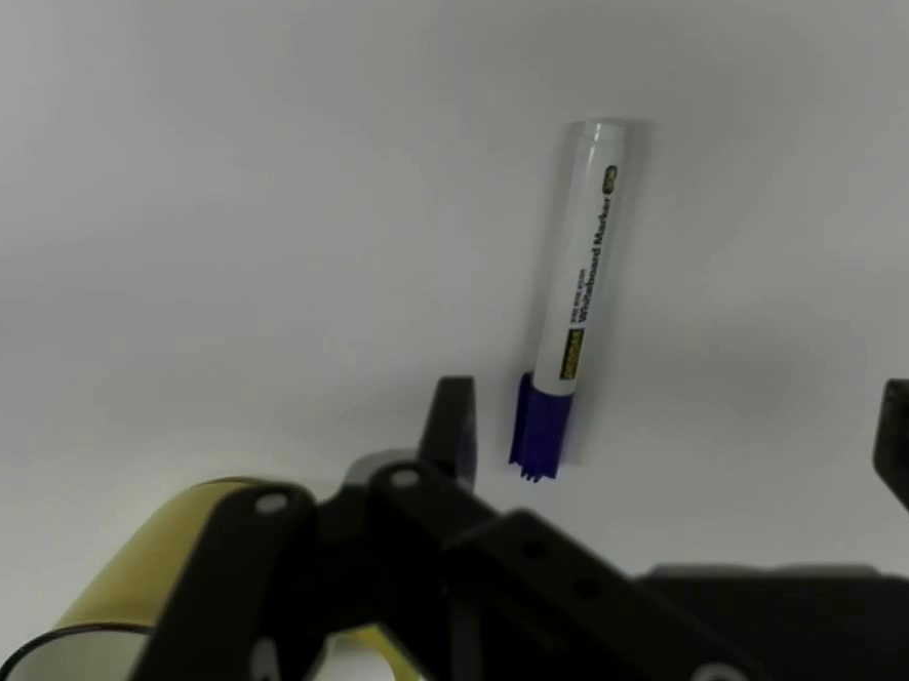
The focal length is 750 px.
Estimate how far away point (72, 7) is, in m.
0.233
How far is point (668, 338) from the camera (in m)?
0.273
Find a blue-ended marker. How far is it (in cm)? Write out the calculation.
Pixel: (548, 385)
Opposite edges: (526, 478), (612, 121)
Span in pixels = √((612 - 526)² + (478 - 121)²) = 367 px
Real span ≈ 13.2 cm
Depth = focal length · real span / span in pixels = 750 · 13.2 / 367 = 27.0 cm
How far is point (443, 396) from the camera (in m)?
0.146
